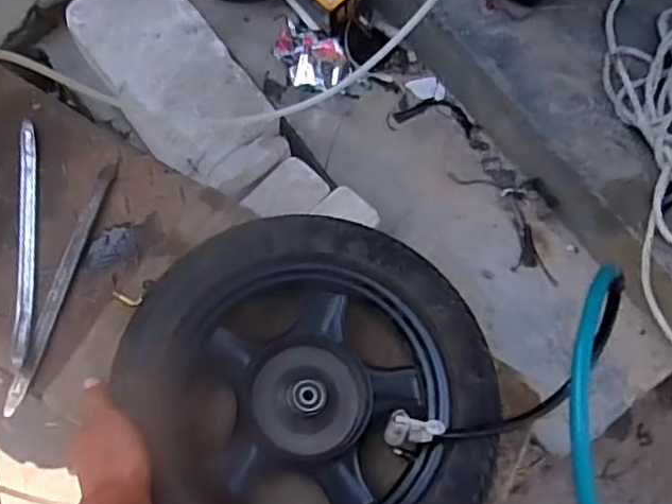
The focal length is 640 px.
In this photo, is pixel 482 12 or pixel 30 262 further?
pixel 482 12

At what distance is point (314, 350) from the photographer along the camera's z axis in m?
0.650

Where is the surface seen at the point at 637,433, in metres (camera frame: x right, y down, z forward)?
(0.631, 0.384, 1.405)

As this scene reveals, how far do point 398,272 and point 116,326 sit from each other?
297 millimetres

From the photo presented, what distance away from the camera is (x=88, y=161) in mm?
733

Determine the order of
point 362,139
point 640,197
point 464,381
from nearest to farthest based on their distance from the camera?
point 464,381, point 640,197, point 362,139

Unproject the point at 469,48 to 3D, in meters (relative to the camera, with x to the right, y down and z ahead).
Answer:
(0.237, -0.366, 1.190)

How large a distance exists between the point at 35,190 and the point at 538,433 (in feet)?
2.980

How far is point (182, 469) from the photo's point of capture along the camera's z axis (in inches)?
21.77

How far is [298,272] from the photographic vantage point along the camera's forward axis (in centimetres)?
64.4

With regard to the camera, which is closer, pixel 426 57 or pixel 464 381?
pixel 464 381

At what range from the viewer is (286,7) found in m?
1.272

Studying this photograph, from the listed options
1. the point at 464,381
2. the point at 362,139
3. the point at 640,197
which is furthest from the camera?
the point at 362,139

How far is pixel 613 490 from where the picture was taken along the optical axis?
4.500ft

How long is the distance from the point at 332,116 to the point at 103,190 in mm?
625

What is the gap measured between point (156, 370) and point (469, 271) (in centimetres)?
70.7

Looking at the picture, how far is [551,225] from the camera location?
1.245 metres

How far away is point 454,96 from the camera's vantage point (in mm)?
1279

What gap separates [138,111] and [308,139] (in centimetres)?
32.3

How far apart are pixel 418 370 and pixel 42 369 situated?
387 millimetres

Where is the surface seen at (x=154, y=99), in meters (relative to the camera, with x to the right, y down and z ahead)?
(-0.312, -0.261, 1.084)

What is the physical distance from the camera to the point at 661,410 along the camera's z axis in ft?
4.674
